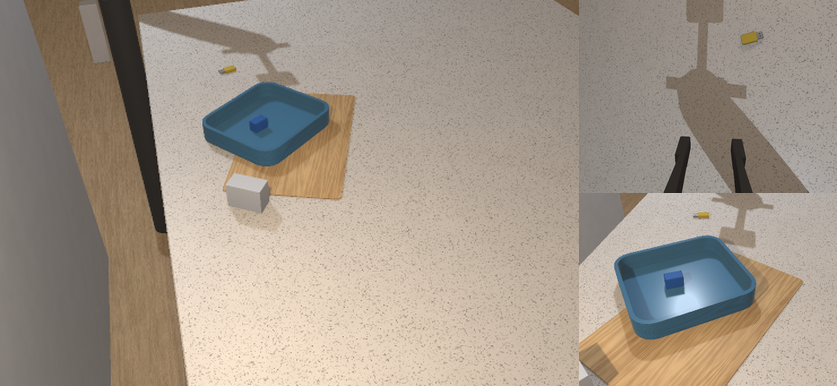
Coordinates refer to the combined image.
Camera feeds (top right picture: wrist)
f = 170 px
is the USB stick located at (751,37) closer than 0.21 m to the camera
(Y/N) N
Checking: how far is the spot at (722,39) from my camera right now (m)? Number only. 0.34
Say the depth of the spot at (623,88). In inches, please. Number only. 15
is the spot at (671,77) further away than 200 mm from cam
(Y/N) Y
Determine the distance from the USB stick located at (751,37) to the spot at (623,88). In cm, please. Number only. 30
